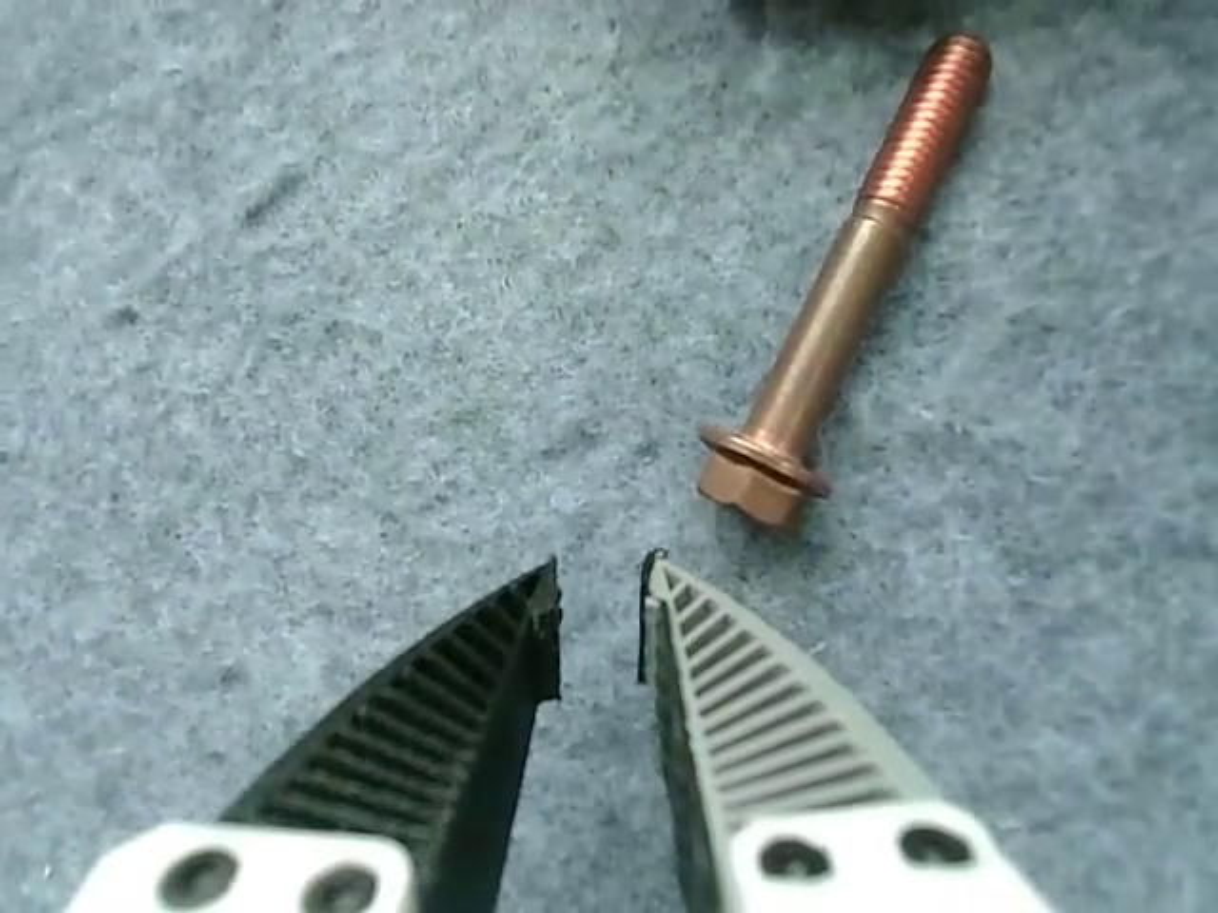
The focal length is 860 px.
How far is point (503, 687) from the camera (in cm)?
10.3
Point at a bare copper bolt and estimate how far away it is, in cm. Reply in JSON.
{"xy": [840, 312], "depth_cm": 12.2}
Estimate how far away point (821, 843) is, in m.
0.074
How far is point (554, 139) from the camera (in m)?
0.144
